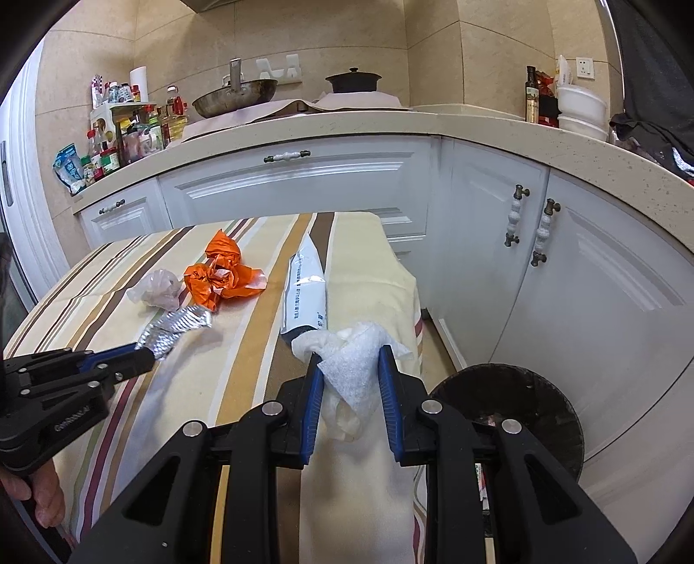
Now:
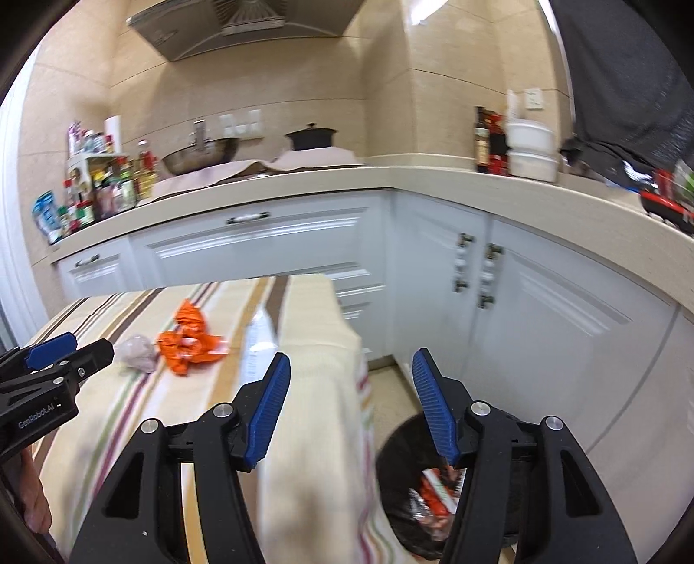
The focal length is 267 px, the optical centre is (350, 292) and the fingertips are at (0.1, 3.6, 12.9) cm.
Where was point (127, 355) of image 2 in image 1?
[148, 291]
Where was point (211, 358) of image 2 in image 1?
[246, 293]
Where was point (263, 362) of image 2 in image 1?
[312, 295]
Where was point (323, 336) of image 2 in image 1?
[377, 273]
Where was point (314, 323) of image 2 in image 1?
[366, 260]
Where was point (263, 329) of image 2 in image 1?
[308, 261]
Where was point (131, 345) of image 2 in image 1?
[153, 279]
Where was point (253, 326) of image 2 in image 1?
[297, 258]
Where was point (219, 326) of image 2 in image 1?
[255, 260]
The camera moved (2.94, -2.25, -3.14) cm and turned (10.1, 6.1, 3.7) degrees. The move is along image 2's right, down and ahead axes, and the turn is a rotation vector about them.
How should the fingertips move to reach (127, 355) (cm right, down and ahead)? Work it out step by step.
Match in image 1: (148, 291)
Lens distortion: too large to triangulate
Depth by eye ~ 21.4 cm
Right of the camera ~ -25.0 cm
Down from the camera ~ 7.1 cm
From the fingertips = (right, down, depth) - fingertips = (-25.0, 7.1, 21.4) - (0.1, 3.6, 12.9) = (-25.1, 3.5, 8.5) cm
Would the fingertips close on that exact spot? no
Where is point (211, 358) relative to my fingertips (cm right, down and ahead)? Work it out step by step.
Match in image 1: (246, 293)
Lens distortion: too large to triangulate
Depth by eye ~ 25.3 cm
Right of the camera ~ -15.0 cm
Down from the camera ~ 7.1 cm
From the fingertips = (right, down, depth) - fingertips = (-15.0, 7.1, 25.3) - (0.1, 3.6, 12.9) = (-15.1, 3.5, 12.4) cm
Would the fingertips close on that exact spot? no
